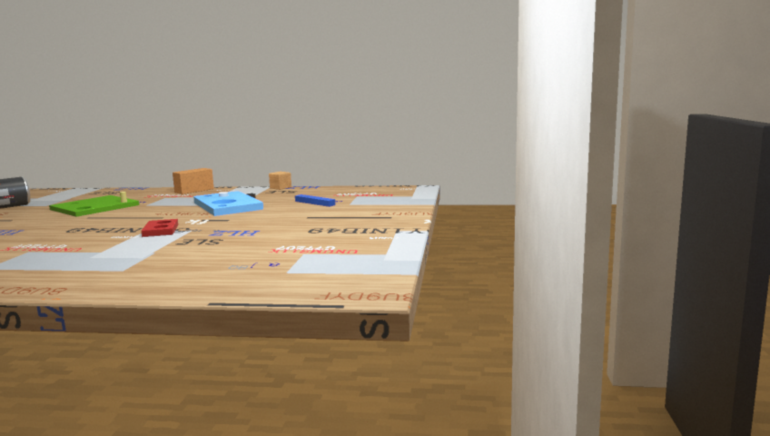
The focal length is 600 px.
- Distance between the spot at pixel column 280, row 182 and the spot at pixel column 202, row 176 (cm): 15.8
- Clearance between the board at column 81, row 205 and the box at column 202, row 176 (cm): 10.4
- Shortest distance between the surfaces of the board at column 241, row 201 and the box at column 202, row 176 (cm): 10.8
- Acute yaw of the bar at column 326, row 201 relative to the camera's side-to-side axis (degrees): 40
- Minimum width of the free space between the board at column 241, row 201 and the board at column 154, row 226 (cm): 6.8
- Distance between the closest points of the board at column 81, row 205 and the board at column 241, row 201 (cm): 9.8
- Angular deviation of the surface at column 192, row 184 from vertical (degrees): 0
